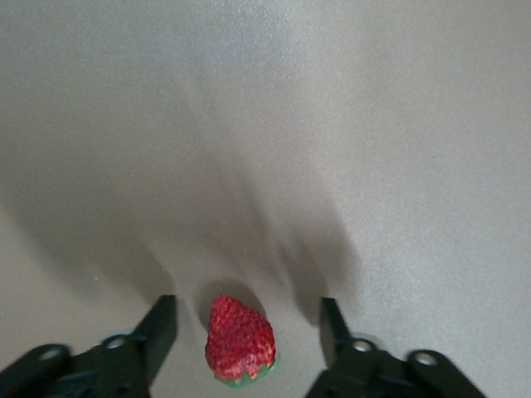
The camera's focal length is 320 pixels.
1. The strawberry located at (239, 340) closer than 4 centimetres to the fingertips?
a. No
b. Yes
b
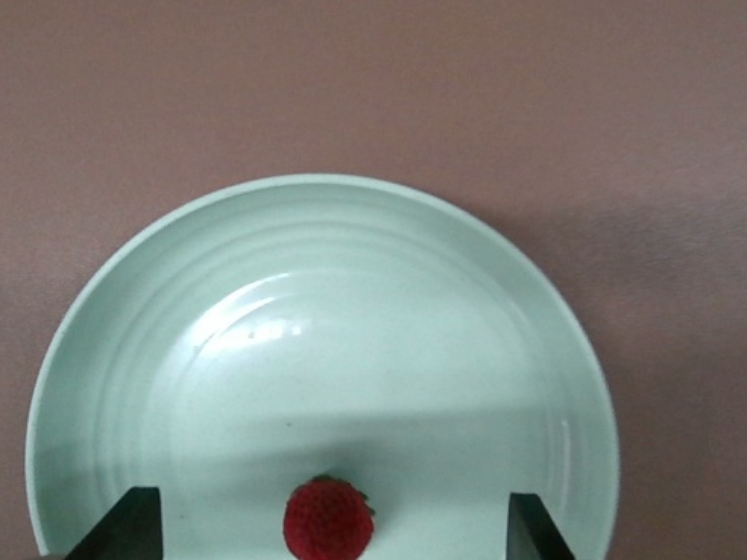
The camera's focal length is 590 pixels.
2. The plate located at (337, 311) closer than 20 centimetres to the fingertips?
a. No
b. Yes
b
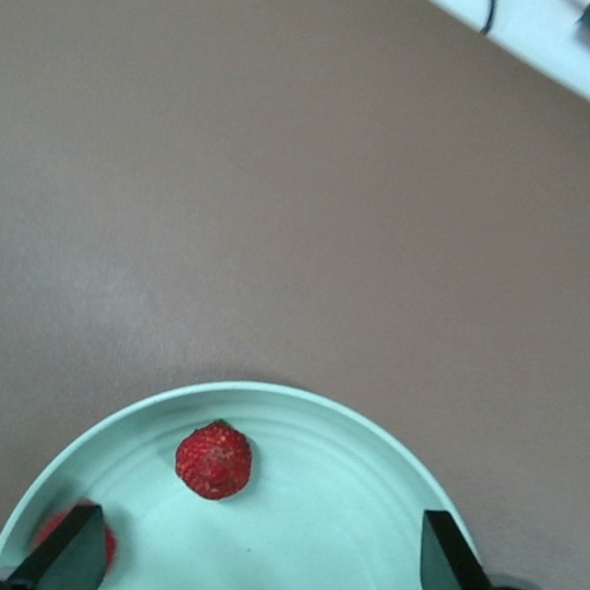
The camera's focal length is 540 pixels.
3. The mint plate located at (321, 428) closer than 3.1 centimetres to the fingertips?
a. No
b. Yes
a
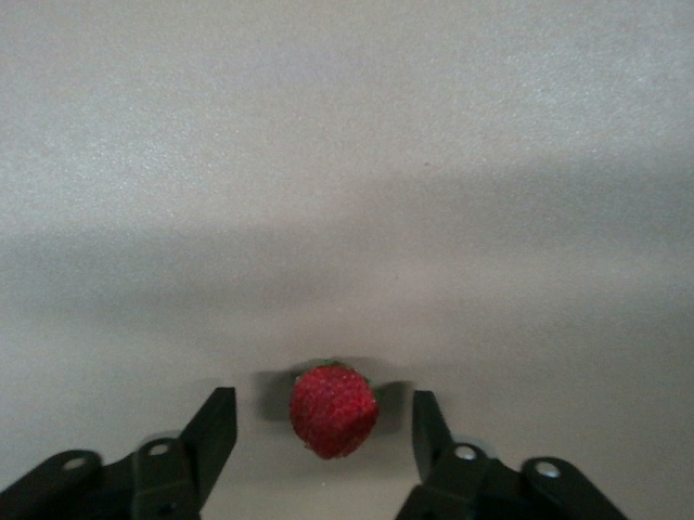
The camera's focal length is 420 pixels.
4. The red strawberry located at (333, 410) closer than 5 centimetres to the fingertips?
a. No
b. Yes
b
